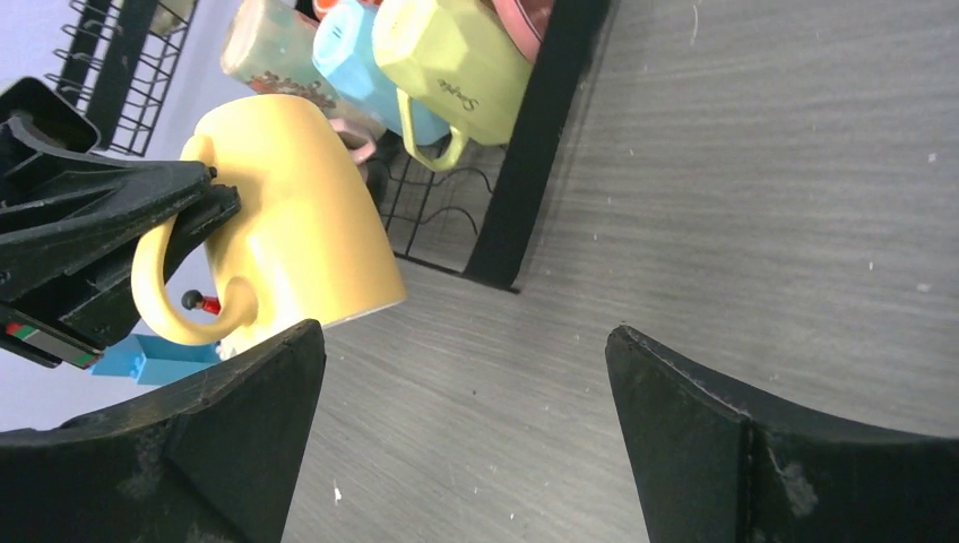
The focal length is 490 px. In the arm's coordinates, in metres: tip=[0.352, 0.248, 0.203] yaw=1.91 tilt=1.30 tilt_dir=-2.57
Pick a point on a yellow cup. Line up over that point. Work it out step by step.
Yellow cup: pixel (297, 253)
Where the gripper would land: (668, 390)
Offset right in the image ~ -0.068 m
Offset up in the image ~ 0.039 m
Image right, in the arm's axes = (cos(yaw), sin(yaw)) = (cos(1.91), sin(1.91)) = (-0.333, 0.943)
Image up, in the arm's axes = (-sin(yaw), cos(yaw)) = (-0.943, -0.333)
Move = offset right * image right + offset up * image up = -0.068 * (-0.333, 0.943) + 0.039 * (-0.943, -0.333) = (-0.014, -0.077) m
New position = tip + move = (0.352, 0.248) + (-0.014, -0.077) = (0.338, 0.171) m
Distance to move = sqrt((-0.014)**2 + (-0.077)**2) = 0.078 m
Lined up to begin with (within 0.02 m)? 0.078 >= 0.02, so no
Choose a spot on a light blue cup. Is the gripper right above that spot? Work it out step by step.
Light blue cup: pixel (344, 61)
Where the gripper would land: (668, 390)
Offset right in the image ~ -0.153 m
Offset up in the image ~ 0.232 m
Image right, in the arm's axes = (cos(yaw), sin(yaw)) = (cos(1.91), sin(1.91)) = (-0.333, 0.943)
Image up, in the arm's axes = (-sin(yaw), cos(yaw)) = (-0.943, -0.333)
Move = offset right * image right + offset up * image up = -0.153 * (-0.333, 0.943) + 0.232 * (-0.943, -0.333) = (-0.168, -0.222) m
New position = tip + move = (0.352, 0.248) + (-0.168, -0.222) = (0.184, 0.026) m
Distance to move = sqrt((-0.168)**2 + (-0.222)**2) = 0.278 m
Lined up (within 0.02 m)? 0.278 >= 0.02, so no
